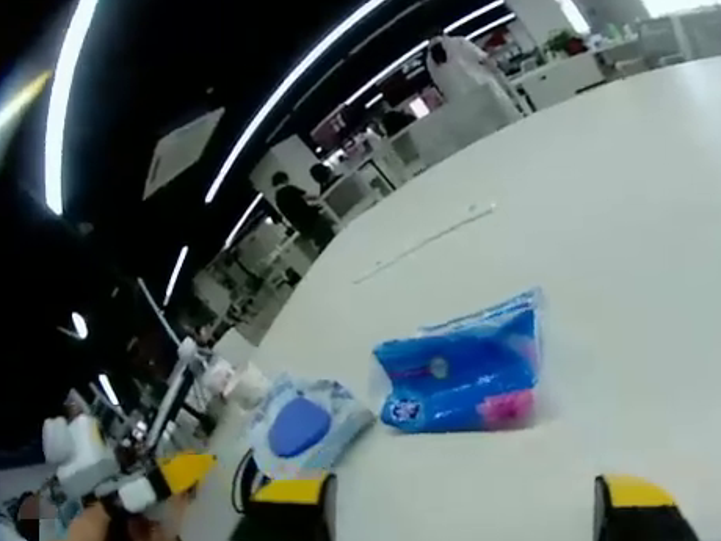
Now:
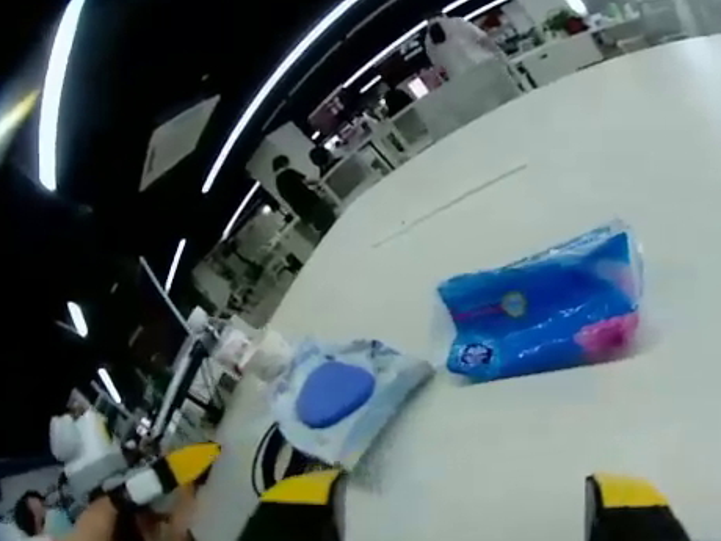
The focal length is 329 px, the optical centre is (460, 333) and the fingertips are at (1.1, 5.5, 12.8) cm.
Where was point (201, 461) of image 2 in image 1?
[194, 471]
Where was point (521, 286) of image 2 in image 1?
[444, 352]
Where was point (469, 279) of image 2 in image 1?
[401, 344]
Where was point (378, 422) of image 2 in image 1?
[328, 459]
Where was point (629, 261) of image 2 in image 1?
[533, 336]
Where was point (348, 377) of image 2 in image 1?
[311, 414]
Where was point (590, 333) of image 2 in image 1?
[491, 404]
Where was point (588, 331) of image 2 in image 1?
[490, 403]
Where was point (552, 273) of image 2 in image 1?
[470, 343]
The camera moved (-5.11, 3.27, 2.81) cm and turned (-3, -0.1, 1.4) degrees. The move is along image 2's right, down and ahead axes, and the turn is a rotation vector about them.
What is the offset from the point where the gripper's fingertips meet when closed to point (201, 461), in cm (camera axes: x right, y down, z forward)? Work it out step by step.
Same point in image 1: (194, 471)
Lens distortion: too large to triangulate
Depth ≈ 18.3 cm
Right of the camera ≈ -20.3 cm
Down from the camera ≈ 10.0 cm
Offset = (right, down, depth) - fingertips = (-20.3, 10.0, 18.3) - (1.1, 5.5, 12.8) = (-21.4, 4.5, 5.5) cm
If I closed now, would that point be between the fingertips? no
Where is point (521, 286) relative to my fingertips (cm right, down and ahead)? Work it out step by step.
Same point in image 1: (444, 352)
Lens distortion: small
With the camera's turn undone = (444, 352) rotated by (3, 0.1, -1.4) degrees = (445, 335)
Parallax in x = 445 - 521 = -76 px
Pixels from centre = 445 - 460 = -15 px
Depth = (focal length · move right - pixels from centre · move ahead) / parallax = (329 · (-5.11) - (-15) · 2.81) / (-76) = (-1681.19 - (-42.15)) / (-76) = -1639.04 / (-76) = 21.6 cm
Right of the camera = (x - centre x) · depth / focal length = (521 - 460) · 21.6 / 329 = 4.0 cm
Down from the camera = (y - centre y) · depth / focal length = (286 - 333) · 21.6 / 329 = -3.1 cm
Offset = (right, down, depth) - fingertips = (4.0, -3.1, 21.6) - (1.1, 5.5, 12.8) = (2.9, -8.6, 8.8) cm
If I closed now, would that point be between the fingertips? no
